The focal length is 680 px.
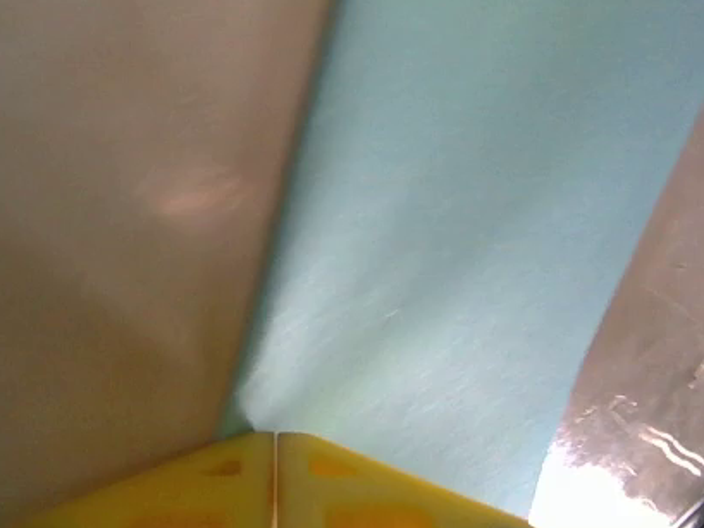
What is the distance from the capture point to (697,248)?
0.181 metres

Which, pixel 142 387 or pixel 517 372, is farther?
pixel 517 372

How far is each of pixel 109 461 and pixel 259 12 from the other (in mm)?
53

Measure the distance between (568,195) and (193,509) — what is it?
84 millimetres

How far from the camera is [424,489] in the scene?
77 mm

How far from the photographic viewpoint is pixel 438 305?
0.110m

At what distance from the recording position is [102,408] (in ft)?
0.240

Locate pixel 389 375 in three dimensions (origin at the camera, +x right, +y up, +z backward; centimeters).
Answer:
(0.6, -1.8, -11.0)

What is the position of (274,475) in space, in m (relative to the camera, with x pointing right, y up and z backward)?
(-0.009, -0.024, -0.080)

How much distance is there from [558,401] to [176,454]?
0.106m

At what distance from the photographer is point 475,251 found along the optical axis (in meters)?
0.111

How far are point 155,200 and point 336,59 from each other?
0.025 metres

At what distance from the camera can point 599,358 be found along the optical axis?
0.556ft

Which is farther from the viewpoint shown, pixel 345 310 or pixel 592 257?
pixel 592 257

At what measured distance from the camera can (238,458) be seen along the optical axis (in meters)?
0.083

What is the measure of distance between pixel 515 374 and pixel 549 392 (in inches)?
0.87

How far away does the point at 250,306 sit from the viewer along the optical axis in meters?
0.082

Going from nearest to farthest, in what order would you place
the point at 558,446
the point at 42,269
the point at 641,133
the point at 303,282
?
1. the point at 42,269
2. the point at 303,282
3. the point at 641,133
4. the point at 558,446

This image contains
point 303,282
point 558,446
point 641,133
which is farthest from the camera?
point 558,446

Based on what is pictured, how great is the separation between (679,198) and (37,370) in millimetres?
140

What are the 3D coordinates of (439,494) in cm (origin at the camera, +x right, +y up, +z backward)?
(0.9, -2.5, -7.6)

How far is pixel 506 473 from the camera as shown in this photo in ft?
0.537

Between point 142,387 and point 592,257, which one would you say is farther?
point 592,257
